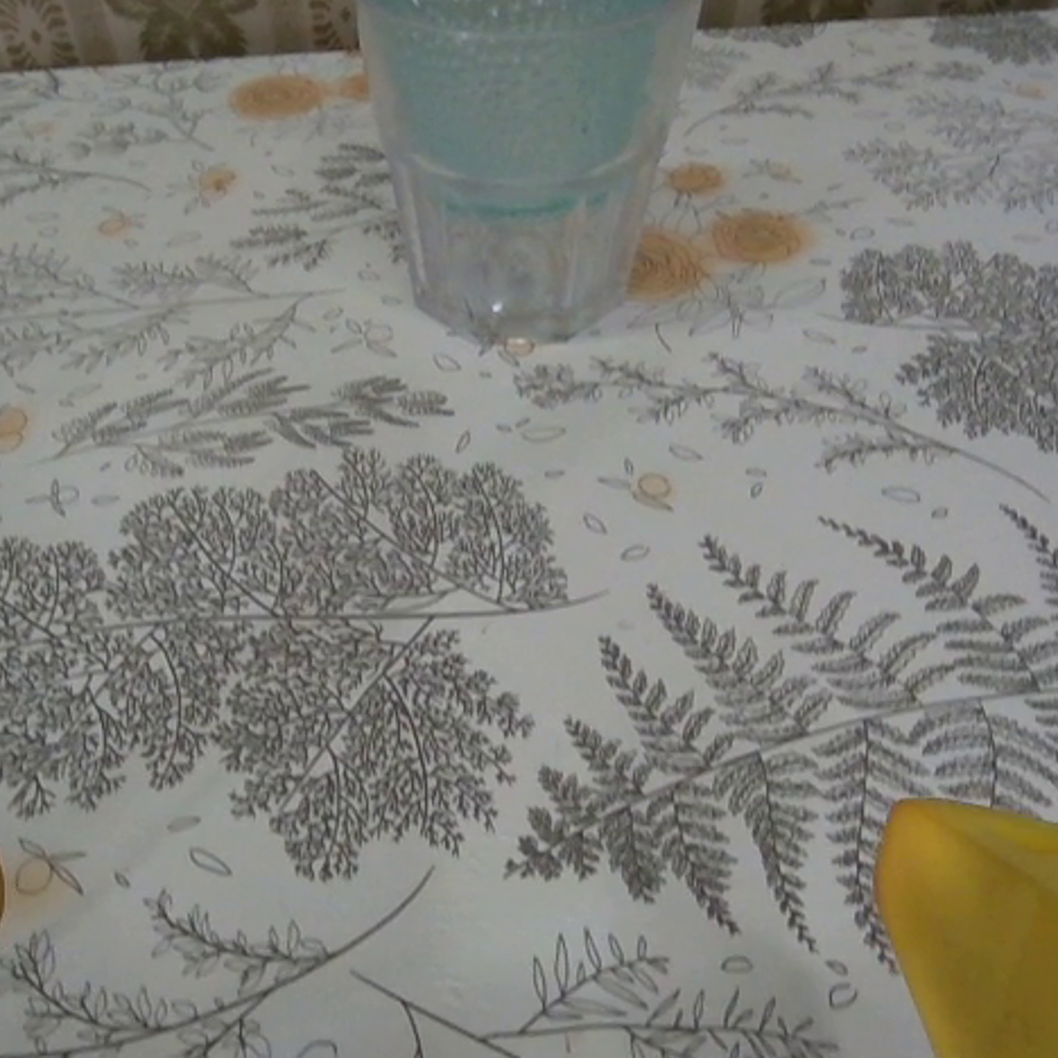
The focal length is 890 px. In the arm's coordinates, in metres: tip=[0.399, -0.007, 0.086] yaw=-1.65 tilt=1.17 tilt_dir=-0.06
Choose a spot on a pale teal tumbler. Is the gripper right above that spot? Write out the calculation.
Pale teal tumbler: at (523, 143)
Spot straight below the gripper: (459, 1014)
Error right in the image: about 0.024 m
Error up in the image: about 0.164 m
Image right, in the arm's axes = (cos(yaw), sin(yaw)) = (cos(-1.65), sin(-1.65)) = (-0.079, -0.997)
Image up, in the arm's axes = (-sin(yaw), cos(yaw)) = (0.997, -0.079)
Move = error right * image right + error up * image up = 0.024 * (-0.079, -0.997) + 0.164 * (0.997, -0.079) = (0.162, -0.037) m
Target = tip + move = (0.399, -0.007) + (0.162, -0.037) = (0.561, -0.044) m
Distance to move = sqrt(0.162^2 + (-0.037)^2) = 0.166 m
Lined up (within 0.02 m)? 0.166 >= 0.02, so no
